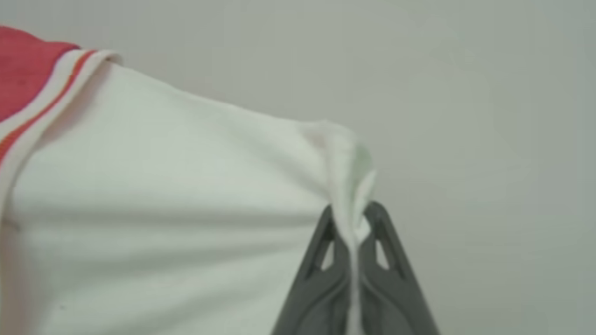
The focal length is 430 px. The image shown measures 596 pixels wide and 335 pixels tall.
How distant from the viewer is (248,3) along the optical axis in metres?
0.311

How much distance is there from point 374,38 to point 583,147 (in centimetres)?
18.1

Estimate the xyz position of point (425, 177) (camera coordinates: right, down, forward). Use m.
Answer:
(0.099, 0.008, 0.321)

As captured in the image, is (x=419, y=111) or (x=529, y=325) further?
(x=529, y=325)

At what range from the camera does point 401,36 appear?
0.981 ft

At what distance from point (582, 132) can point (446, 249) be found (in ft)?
0.453

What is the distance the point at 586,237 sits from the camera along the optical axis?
1.054 feet

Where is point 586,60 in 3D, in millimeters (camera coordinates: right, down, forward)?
(211, -79, 291)

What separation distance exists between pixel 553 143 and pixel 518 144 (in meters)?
0.027

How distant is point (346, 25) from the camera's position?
0.304m

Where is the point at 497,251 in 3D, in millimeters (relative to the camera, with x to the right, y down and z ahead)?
(164, 69, 331)

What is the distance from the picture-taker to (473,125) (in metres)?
0.308

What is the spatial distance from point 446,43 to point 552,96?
90 millimetres

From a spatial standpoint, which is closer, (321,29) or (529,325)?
(321,29)

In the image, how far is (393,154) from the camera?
0.319 m

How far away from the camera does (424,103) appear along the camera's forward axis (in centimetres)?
30.8

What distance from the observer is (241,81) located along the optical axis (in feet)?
1.040

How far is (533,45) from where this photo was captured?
0.292 meters

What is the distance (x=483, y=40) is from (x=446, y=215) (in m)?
0.134

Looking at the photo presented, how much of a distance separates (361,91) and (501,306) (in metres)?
0.220
